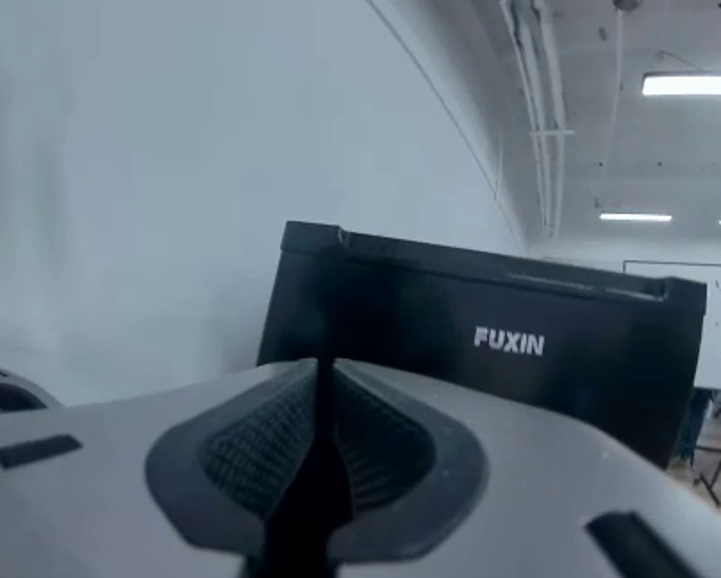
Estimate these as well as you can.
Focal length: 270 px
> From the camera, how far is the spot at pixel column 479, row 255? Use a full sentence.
The camera sees the spot at pixel column 479, row 255 at a depth of 20.6cm.
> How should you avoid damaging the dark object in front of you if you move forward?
Approach slowly and avoid bumping it.
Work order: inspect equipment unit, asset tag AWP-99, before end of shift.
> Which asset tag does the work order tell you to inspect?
AWP-99
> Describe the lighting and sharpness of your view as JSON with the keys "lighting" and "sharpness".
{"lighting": "cool indoor light with ceiling lamps on", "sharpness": "somewhat soft"}
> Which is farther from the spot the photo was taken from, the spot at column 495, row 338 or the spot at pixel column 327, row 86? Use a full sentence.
Between the spot at column 495, row 338 and the spot at pixel column 327, row 86, the more distant from the lens is the spot at pixel column 327, row 86.
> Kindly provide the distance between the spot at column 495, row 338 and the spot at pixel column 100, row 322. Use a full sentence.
distance from the spot at column 495, row 338 to the spot at pixel column 100, row 322 is roughly 52.0cm
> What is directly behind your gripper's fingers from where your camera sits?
A black, box-like object with pale lettering on it is just beyond the fingers.
